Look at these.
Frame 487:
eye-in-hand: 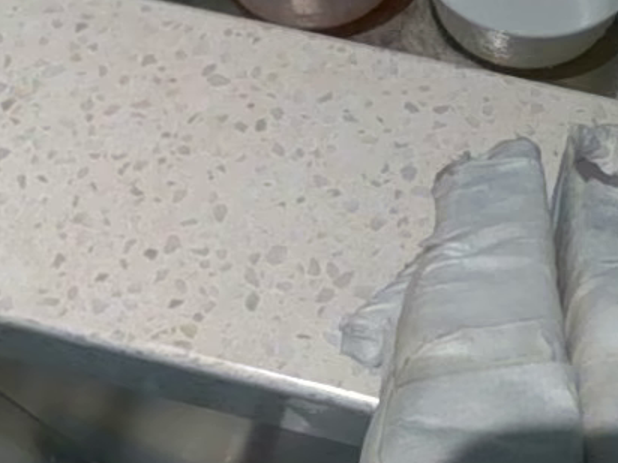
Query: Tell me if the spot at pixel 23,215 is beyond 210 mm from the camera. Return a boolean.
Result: True
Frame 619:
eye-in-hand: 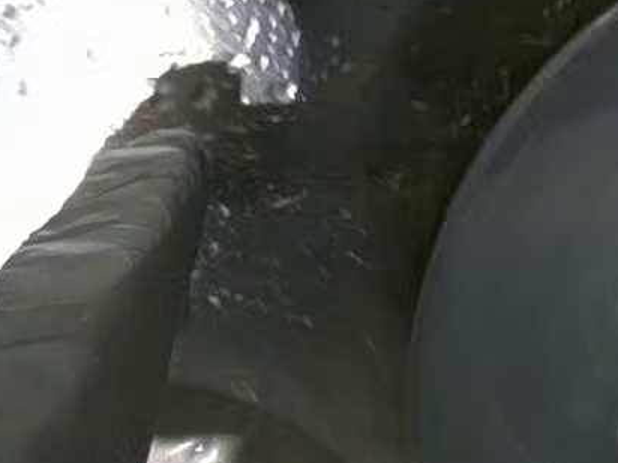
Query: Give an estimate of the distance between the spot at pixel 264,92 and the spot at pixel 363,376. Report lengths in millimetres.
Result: 54 mm.
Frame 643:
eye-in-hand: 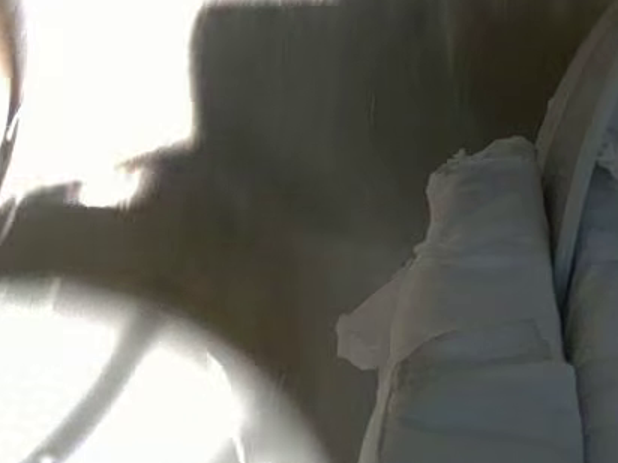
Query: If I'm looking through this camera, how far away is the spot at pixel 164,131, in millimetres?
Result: 227 mm.
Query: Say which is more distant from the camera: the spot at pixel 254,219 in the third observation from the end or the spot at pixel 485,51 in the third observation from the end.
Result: The spot at pixel 485,51 in the third observation from the end.
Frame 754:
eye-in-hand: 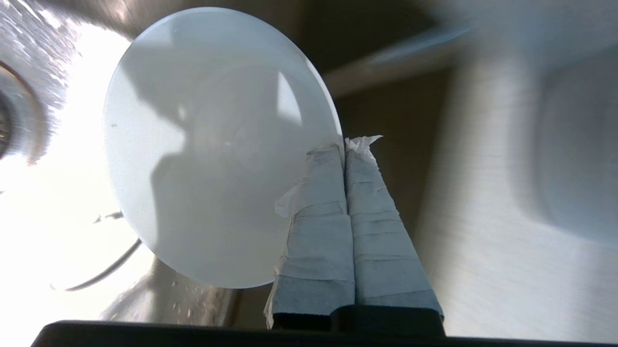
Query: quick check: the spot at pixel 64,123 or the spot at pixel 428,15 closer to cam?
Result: The spot at pixel 428,15.
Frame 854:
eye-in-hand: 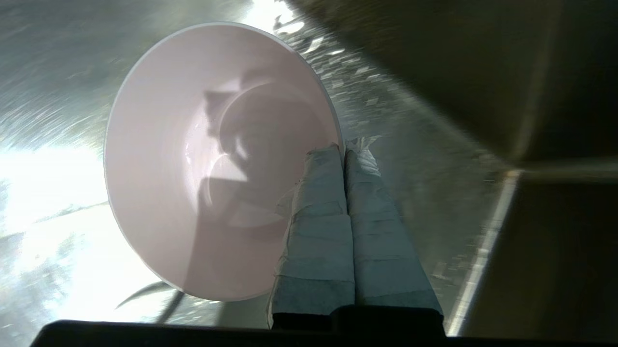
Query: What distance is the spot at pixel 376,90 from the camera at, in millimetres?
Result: 262 mm.
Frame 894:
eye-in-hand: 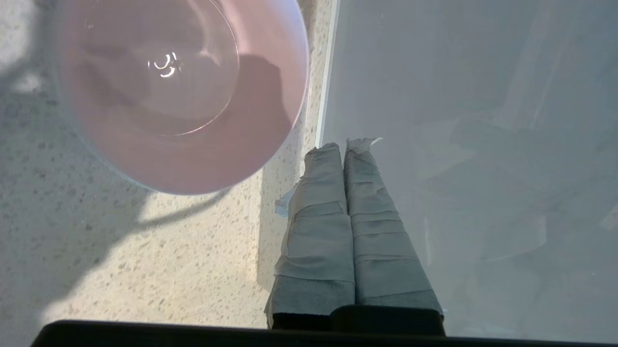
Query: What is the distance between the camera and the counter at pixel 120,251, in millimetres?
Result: 199 mm.
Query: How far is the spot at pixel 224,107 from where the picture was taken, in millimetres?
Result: 208 mm.
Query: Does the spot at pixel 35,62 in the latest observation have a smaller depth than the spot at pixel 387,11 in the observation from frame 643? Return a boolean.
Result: True
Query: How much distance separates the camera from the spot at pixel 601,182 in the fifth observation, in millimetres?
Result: 240 mm.
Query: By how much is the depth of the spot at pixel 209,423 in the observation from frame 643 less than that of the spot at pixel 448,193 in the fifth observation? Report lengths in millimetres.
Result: 41 mm.
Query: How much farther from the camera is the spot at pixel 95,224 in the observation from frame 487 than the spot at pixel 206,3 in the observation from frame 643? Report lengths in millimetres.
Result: 36 mm.
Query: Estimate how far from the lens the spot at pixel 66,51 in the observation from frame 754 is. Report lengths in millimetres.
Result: 245 mm.
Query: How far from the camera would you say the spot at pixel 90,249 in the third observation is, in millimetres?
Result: 233 mm.
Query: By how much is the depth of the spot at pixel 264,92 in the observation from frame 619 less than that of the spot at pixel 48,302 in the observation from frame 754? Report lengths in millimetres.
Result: 73 mm.
